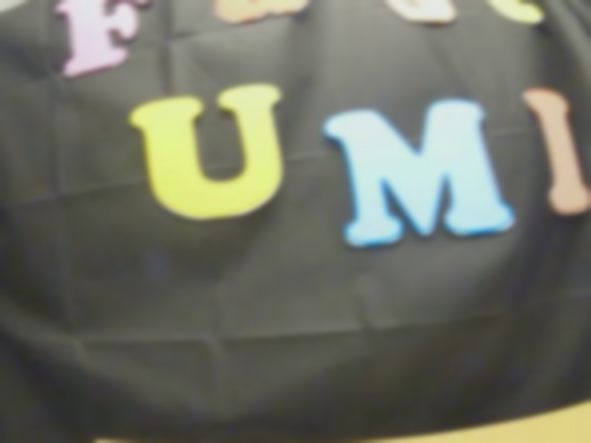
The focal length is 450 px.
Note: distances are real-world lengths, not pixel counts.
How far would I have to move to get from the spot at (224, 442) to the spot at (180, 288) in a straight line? About 39.1 centimeters apart.
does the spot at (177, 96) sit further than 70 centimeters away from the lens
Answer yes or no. yes
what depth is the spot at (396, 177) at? 88.7 centimeters.
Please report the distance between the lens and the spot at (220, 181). It's 87.5 centimeters away.
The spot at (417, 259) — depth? I'd say 87.5 centimeters.
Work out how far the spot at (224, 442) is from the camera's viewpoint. That's 81.5 centimeters.
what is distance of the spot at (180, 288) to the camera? The camera is 86.9 centimeters from the spot at (180, 288).
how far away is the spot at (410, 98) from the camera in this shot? About 93.5 centimeters from the camera.
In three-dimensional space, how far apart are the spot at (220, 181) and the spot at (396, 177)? That's roughly 36.7 centimeters.
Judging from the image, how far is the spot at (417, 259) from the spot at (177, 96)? About 62.5 centimeters apart.
